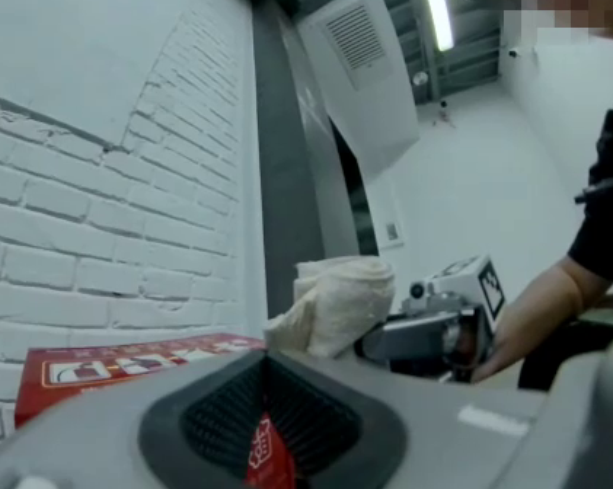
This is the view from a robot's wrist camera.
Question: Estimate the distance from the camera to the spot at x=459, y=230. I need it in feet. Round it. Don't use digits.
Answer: Eight feet.

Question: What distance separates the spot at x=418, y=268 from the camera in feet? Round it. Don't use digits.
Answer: Nine feet.

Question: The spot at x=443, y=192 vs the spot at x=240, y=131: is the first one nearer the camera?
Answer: No.

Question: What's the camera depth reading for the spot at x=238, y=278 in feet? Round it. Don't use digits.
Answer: Two feet.

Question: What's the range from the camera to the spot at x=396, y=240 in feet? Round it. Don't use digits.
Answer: Nine feet.

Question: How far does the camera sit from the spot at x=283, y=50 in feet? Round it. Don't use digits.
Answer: Three feet.

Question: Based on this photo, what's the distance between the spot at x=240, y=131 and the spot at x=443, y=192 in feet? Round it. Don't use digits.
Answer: Nine feet.

